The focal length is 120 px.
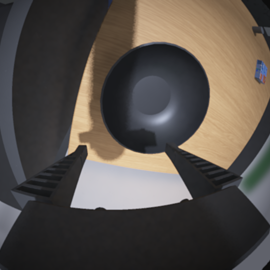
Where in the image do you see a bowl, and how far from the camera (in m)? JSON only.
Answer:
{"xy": [154, 97], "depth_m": 0.229}

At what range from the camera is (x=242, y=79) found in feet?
0.796

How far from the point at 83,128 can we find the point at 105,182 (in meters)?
0.149

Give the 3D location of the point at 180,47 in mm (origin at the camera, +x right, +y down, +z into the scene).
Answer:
(69, -121, 134)

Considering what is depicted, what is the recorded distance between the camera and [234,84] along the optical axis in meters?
0.248

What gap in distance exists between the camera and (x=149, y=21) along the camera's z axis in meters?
0.149

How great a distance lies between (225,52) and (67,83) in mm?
374

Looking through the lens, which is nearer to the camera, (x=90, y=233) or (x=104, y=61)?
(x=90, y=233)

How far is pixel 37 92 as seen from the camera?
94mm

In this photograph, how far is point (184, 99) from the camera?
228 mm

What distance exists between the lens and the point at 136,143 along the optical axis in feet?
0.752

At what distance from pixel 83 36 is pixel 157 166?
376 mm

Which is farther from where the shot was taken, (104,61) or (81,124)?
(81,124)

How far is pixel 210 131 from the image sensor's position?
32.0 centimetres

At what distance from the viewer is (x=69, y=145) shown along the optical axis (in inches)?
9.99

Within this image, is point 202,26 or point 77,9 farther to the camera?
point 202,26

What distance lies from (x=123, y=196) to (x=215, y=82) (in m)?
0.359

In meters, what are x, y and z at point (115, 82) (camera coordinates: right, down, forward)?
(-0.028, -0.081, 0.175)
